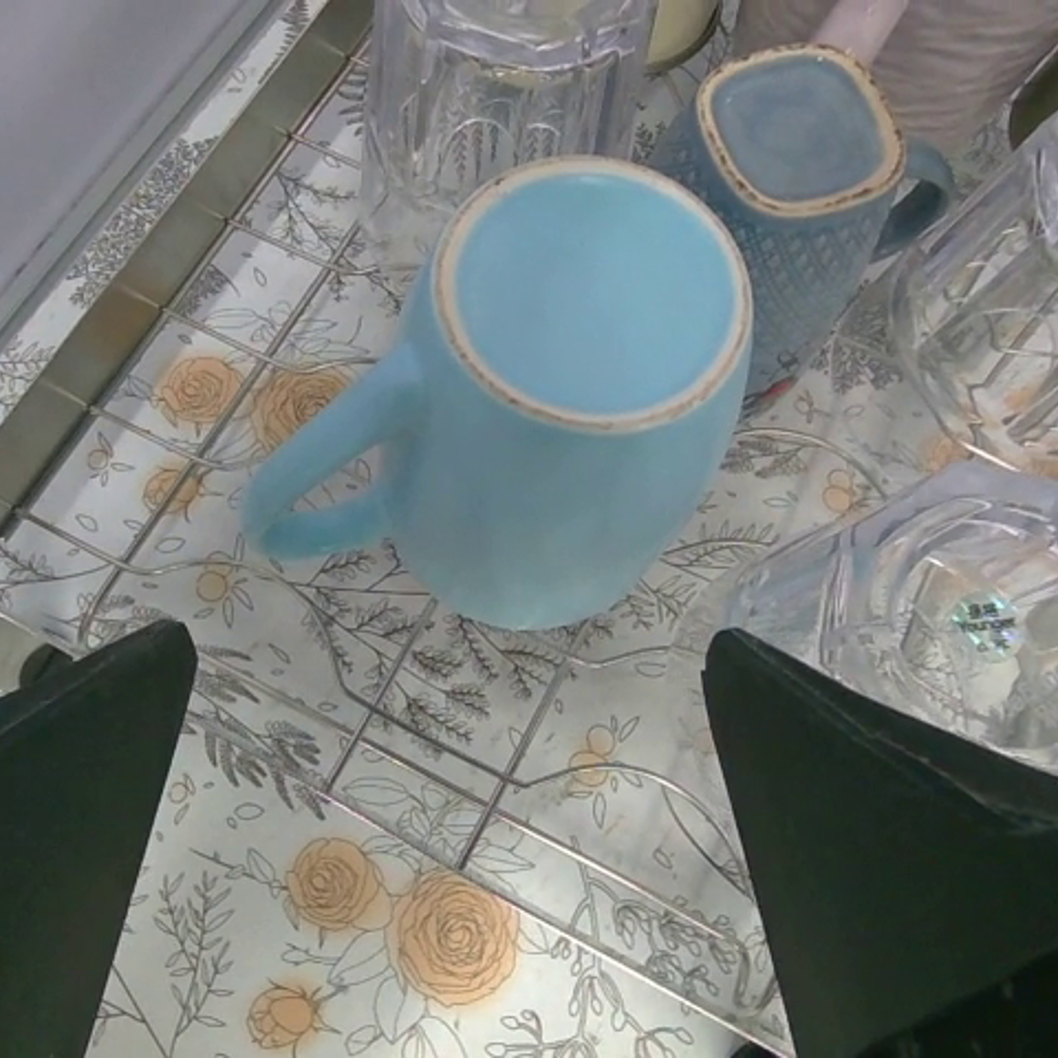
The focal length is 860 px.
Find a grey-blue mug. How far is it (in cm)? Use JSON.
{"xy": [790, 144], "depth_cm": 18.2}
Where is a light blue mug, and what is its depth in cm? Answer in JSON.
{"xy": [549, 408], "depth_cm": 14.5}
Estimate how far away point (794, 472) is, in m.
0.306
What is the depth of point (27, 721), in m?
0.099
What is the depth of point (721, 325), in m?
0.151
